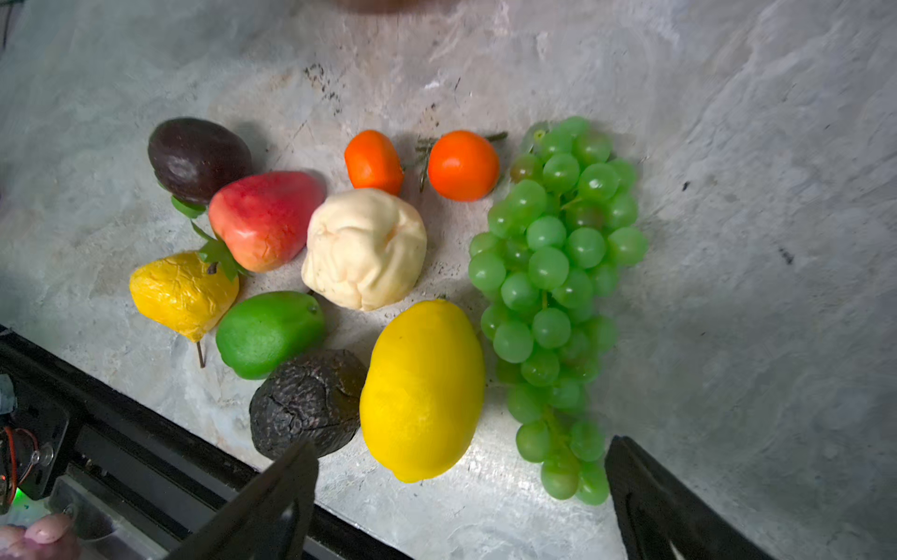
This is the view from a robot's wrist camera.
Let me know whether the lemon near (425,386) exceeds 6 inches in width. (Y/N)
N.
Width across the red apple, please. [inches] Leave out the unit.
2.8
Which is closer to where the photo was taken from, the lemon near (425,386) or the red apple?
lemon
